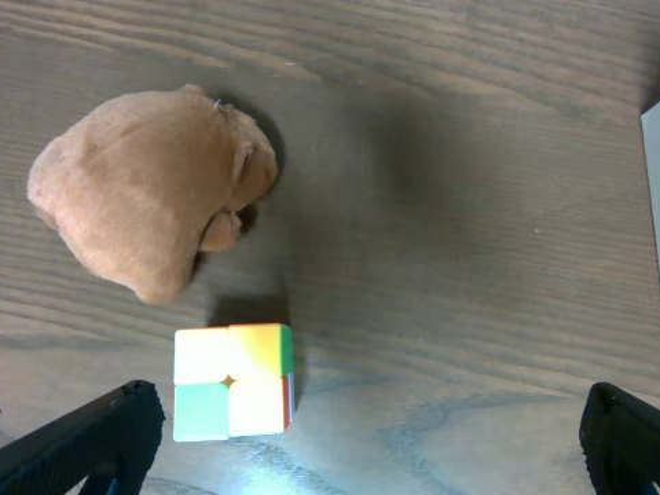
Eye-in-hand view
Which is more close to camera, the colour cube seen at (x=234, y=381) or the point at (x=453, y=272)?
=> The colour cube seen at (x=234, y=381)
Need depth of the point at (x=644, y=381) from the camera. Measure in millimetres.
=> Approx. 250 millimetres
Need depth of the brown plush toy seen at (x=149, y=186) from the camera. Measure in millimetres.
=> Approx. 197 millimetres
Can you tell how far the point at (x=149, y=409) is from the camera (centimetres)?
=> Approx. 10.3 centimetres
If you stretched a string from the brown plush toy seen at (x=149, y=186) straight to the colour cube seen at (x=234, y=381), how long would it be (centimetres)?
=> Approx. 9.4 centimetres
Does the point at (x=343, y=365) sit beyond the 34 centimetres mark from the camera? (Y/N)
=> N
